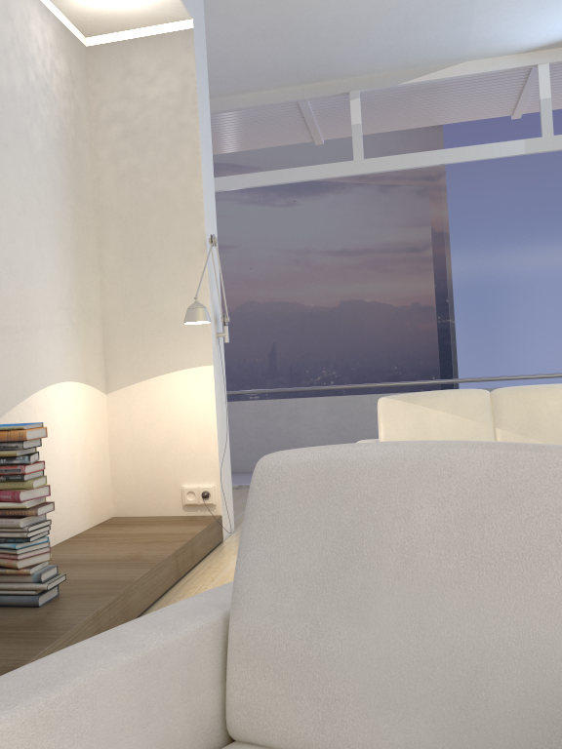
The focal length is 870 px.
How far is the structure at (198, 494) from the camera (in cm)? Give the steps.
Edge pixels: (182, 495), (214, 494)
Actual span ≈ 20.2 cm
Span in pixels = √((214 − 182)² + (495 − 494)²) = 32 px
Depth = focal length × actual span / span in pixels = 870 × 20.2 / 32 = 549.2 cm
